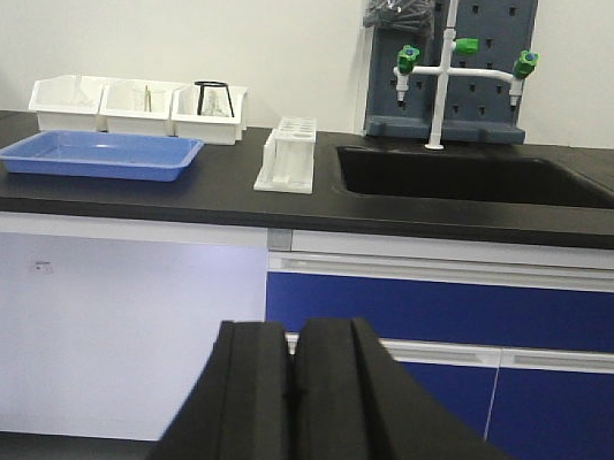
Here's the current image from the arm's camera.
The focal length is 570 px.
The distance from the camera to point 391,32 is 1.4 meters.
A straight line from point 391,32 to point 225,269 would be 0.7 meters long.
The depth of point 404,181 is 1.4 meters.
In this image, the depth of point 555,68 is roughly 1.5 meters.
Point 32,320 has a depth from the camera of 1.3 meters.
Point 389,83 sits 1.5 meters from the camera.
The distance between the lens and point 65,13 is 1.5 meters.
